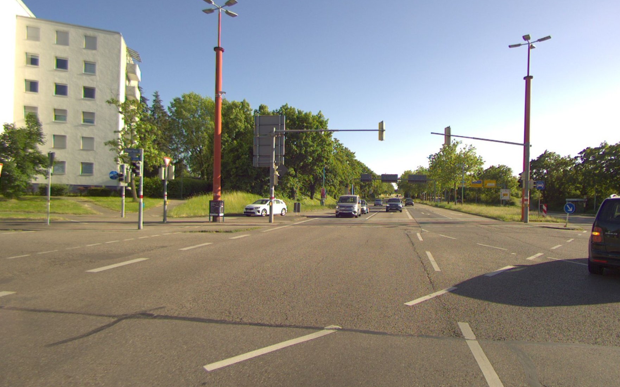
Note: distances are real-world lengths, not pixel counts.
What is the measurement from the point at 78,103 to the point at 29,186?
10826mm

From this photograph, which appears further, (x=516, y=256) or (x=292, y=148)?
(x=292, y=148)

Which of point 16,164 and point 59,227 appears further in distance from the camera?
point 16,164

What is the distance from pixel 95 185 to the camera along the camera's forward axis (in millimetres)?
35929

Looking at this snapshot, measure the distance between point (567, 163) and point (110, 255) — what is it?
9080 cm

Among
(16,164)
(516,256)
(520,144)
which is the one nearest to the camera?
(516,256)

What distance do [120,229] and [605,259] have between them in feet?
49.2

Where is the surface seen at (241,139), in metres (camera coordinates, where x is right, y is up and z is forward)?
(-9.39, 7.16, 48.20)

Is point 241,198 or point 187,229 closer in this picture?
point 187,229

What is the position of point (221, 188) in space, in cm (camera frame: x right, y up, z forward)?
(-1106, 58, 4409)

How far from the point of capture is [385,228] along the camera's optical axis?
15.7m

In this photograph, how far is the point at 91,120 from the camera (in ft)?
133

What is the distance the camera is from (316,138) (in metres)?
47.9

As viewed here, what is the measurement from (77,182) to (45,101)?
904cm

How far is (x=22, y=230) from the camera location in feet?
41.4

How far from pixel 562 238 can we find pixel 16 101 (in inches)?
1941

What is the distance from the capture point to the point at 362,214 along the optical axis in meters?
25.8

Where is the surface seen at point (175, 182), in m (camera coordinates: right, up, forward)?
(-15.13, 1.22, 39.76)

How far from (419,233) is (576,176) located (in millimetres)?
69176

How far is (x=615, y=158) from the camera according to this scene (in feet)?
169

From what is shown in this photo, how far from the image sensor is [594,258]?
6215 mm

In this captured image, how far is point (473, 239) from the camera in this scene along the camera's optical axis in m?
11.8

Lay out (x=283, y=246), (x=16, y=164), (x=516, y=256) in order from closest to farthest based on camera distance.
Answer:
(x=516, y=256), (x=283, y=246), (x=16, y=164)
